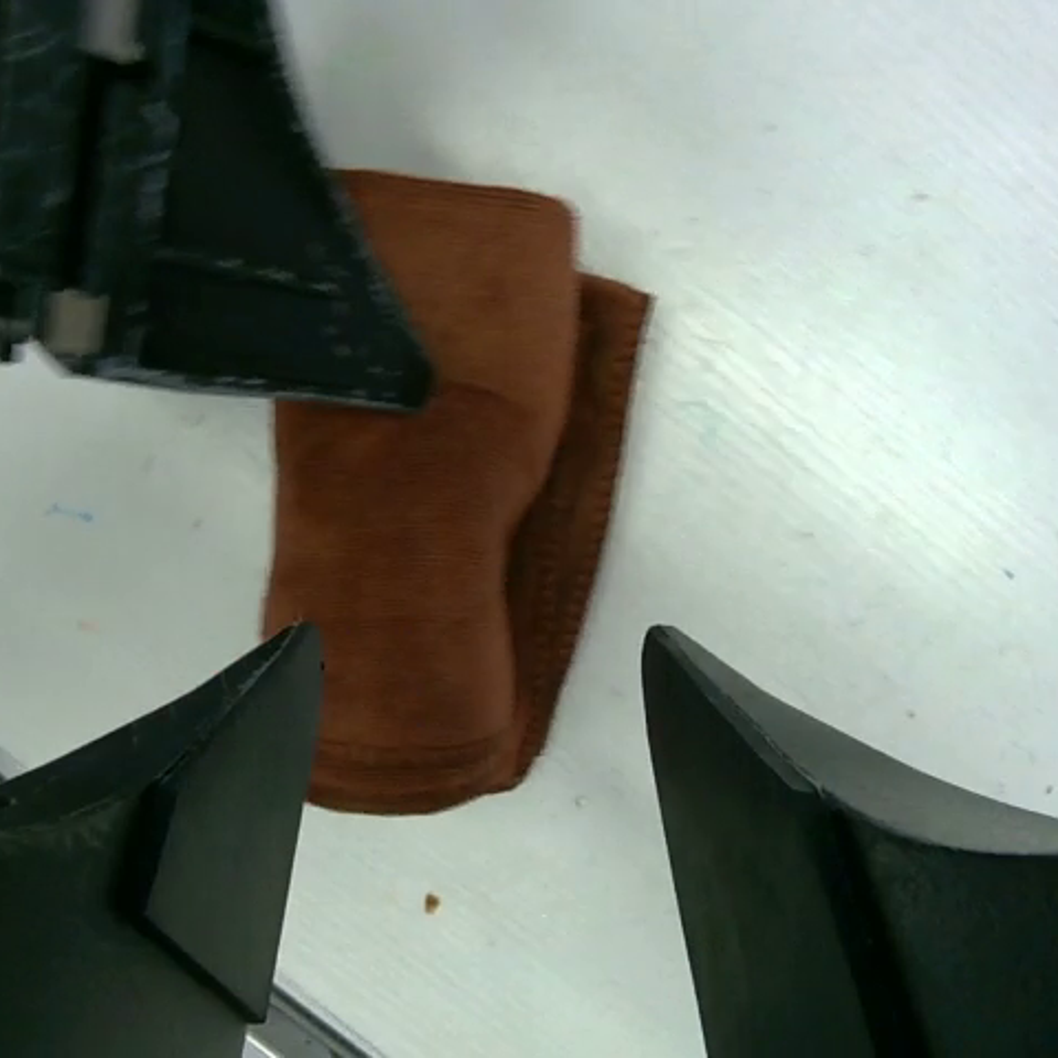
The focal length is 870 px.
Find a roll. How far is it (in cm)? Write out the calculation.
Location: (428, 598)
Endpoints: (380, 814), (493, 188)
Size in the image = sqrt((493 - 380)**2 + (814 - 188)**2) = 636 px
Actual size ~ 14.9 cm
Depth = focal length * actual size / size in the image = 870 * 14.9 / 636 = 20.4 cm
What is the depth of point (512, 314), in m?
0.21
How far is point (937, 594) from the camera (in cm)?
24.7
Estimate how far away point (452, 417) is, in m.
0.21
